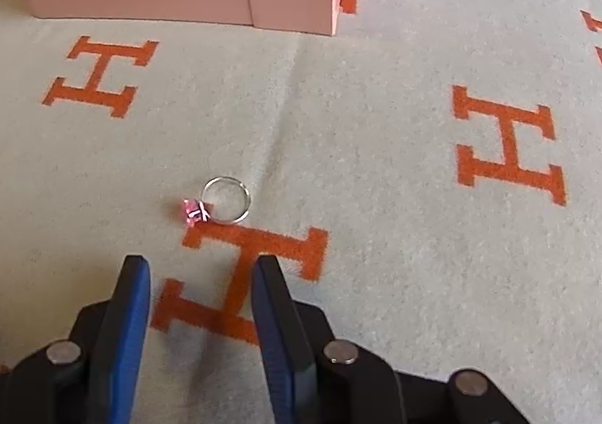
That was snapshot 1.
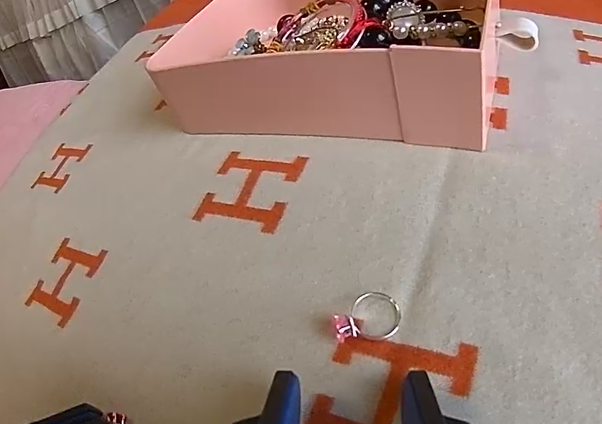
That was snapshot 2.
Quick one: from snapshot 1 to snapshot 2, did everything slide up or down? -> down
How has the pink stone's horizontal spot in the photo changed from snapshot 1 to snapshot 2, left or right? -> right
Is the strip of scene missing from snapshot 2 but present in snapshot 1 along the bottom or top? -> bottom
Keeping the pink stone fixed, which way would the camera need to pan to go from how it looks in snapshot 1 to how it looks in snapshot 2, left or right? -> left
